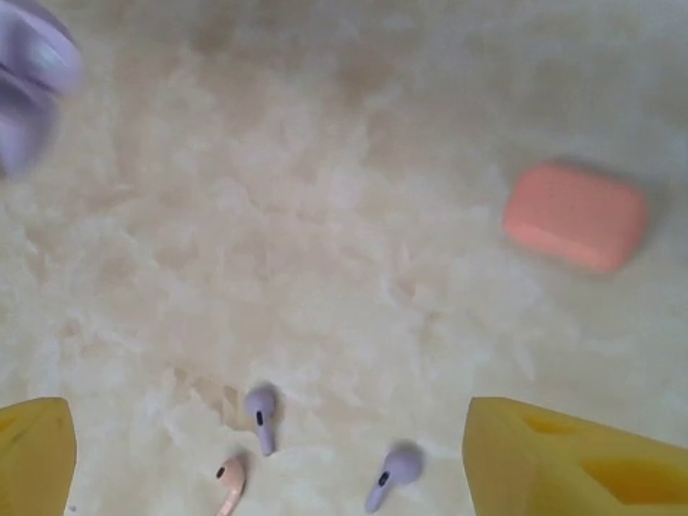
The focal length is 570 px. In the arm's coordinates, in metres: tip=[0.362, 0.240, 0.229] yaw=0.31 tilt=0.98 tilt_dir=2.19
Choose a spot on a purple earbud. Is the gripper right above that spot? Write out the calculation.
Purple earbud: pixel (260, 400)
Spot straight below the gripper: (449, 469)
Gap right in the image ≈ -0.094 m
Gap up in the image ≈ 0.037 m
Image right, in the arm's axes = (cos(yaw), sin(yaw)) = (cos(0.31), sin(0.31)) = (0.952, 0.305)
Image up, in the arm's axes = (-sin(yaw), cos(yaw)) = (-0.305, 0.952)
Move = gap right × image right + gap up × image up = -0.094 × (0.952, 0.305) + 0.037 × (-0.305, 0.952) = (-0.101, 0.007) m
Target = tip + move = (0.362, 0.240) + (-0.101, 0.007) = (0.261, 0.247) m
Distance to move = √((-0.101)² + 0.007²) = 0.101 m
Lined up (within 0.02 m)? 0.101 ≥ 0.02, so no
